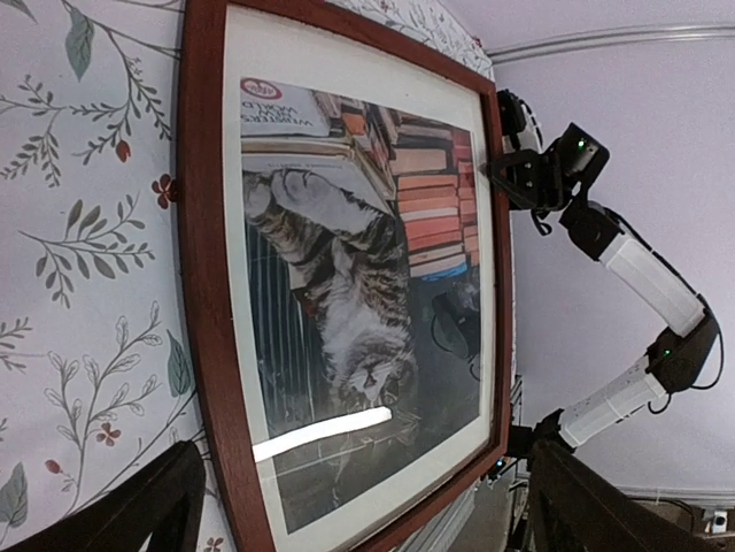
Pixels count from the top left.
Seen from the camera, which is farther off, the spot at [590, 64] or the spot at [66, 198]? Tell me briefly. The spot at [590, 64], by depth.
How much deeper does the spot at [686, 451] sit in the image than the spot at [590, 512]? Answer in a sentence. It's 55.8 cm farther away.
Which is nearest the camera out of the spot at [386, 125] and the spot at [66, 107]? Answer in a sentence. It's the spot at [66, 107].
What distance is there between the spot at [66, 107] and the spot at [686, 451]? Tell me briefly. About 111.5 cm.
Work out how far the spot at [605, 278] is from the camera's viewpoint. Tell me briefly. Depth: 70.9 cm.
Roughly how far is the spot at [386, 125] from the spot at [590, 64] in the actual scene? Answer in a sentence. It comes to 66.6 cm.
